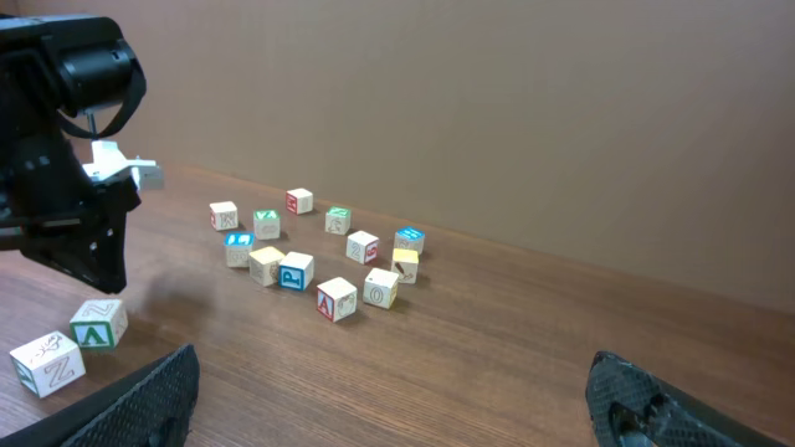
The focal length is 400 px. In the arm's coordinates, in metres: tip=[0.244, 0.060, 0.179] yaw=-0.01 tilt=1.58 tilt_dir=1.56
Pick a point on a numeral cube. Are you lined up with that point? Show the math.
Numeral cube: pixel (47, 360)
Spot straight below the gripper: below the image
Gap right in the image ≈ -0.228 m
Gap up in the image ≈ 0.146 m
Image right, in the arm's axes = (cos(yaw), sin(yaw)) = (cos(-0.01), sin(-0.01)) = (1.000, -0.010)
Image up, in the arm's axes = (-sin(yaw), cos(yaw)) = (0.010, 1.000)
Move = gap right × image right + gap up × image up = -0.228 × (1.000, -0.010) + 0.146 × (0.010, 1.000) = (-0.227, 0.148) m
Goal = tip + move = (0.244, 0.060) + (-0.227, 0.148) = (0.017, 0.208) m
Length of the move = √((-0.227)² + 0.148²) = 0.271 m
Lined up (within 0.02 m)? 0.271 ≥ 0.02, so no
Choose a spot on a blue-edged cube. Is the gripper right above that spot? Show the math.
Blue-edged cube: pixel (296, 266)
Spot straight below the gripper: below the image
Gap right in the image ≈ -0.088 m
Gap up in the image ≈ 0.305 m
Image right, in the arm's axes = (cos(yaw), sin(yaw)) = (cos(-0.01), sin(-0.01)) = (1.000, -0.010)
Image up, in the arm's axes = (-sin(yaw), cos(yaw)) = (0.010, 1.000)
Move = gap right × image right + gap up × image up = -0.088 × (1.000, -0.010) + 0.305 × (0.010, 1.000) = (-0.085, 0.306) m
Goal = tip + move = (0.244, 0.060) + (-0.085, 0.306) = (0.159, 0.366) m
Length of the move = √((-0.085)² + 0.306²) = 0.318 m
Lined up (within 0.02 m)? 0.318 ≥ 0.02, so no
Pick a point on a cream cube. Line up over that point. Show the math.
Cream cube: pixel (97, 323)
Spot straight below the gripper: below the image
Gap right in the image ≈ -0.224 m
Gap up in the image ≈ 0.190 m
Image right, in the arm's axes = (cos(yaw), sin(yaw)) = (cos(-0.01), sin(-0.01)) = (1.000, -0.010)
Image up, in the arm's axes = (-sin(yaw), cos(yaw)) = (0.010, 1.000)
Move = gap right × image right + gap up × image up = -0.224 × (1.000, -0.010) + 0.190 × (0.010, 1.000) = (-0.222, 0.192) m
Goal = tip + move = (0.244, 0.060) + (-0.222, 0.192) = (0.022, 0.252) m
Length of the move = √((-0.222)² + 0.192²) = 0.294 m
Already lined up (within 0.02 m)? 0.294 ≥ 0.02, so no
